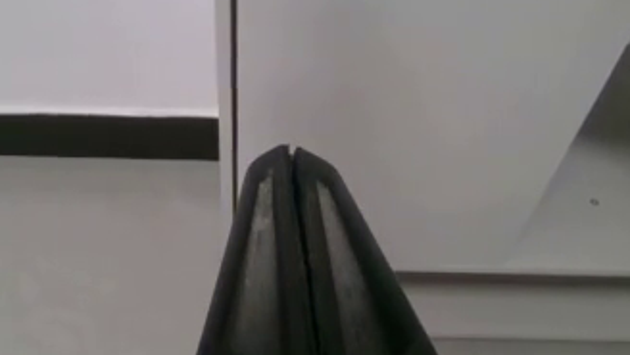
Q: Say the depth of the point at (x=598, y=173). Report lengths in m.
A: 0.623
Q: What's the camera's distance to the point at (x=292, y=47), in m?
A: 0.363
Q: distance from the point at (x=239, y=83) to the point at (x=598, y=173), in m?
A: 0.400
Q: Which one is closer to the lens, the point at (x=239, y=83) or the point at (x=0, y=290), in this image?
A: point at (x=239, y=83)
